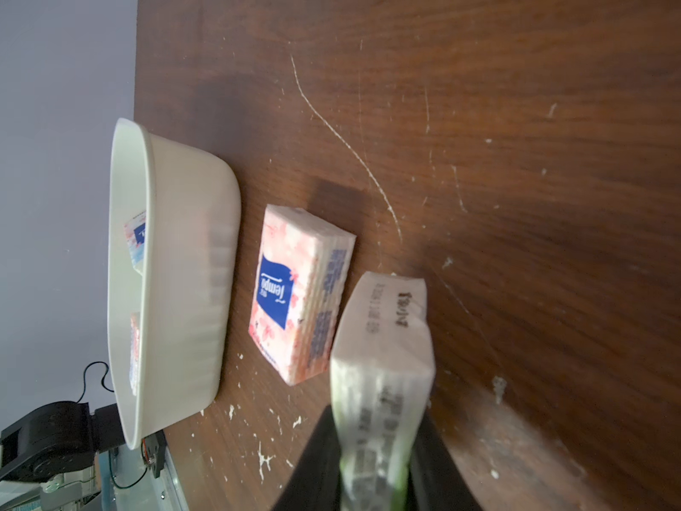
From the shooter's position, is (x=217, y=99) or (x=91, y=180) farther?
(x=91, y=180)

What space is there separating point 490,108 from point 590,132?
0.102 feet

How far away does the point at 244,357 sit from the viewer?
9.37 inches

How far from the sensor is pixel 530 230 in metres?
0.088

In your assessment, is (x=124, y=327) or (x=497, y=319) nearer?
(x=497, y=319)

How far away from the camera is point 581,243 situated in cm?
7.9

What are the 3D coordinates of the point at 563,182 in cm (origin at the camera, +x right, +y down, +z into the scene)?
(6.7, -2.1, 8.2)

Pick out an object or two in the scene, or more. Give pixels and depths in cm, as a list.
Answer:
- green packet (381, 345): 7.3 cm
- white storage box (186, 265): 20.8 cm
- pink packet (293, 291): 13.6 cm

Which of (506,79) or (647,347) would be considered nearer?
(647,347)

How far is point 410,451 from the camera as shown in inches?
2.78

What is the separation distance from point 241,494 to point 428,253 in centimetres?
26.1

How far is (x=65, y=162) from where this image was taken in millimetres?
584

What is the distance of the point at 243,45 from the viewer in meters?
0.224

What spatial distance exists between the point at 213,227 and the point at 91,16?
0.604 metres

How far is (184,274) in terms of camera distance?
21.0 cm

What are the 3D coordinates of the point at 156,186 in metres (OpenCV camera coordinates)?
(-0.112, -0.039, 0.183)

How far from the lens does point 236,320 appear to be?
247mm

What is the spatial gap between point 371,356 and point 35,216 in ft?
2.579
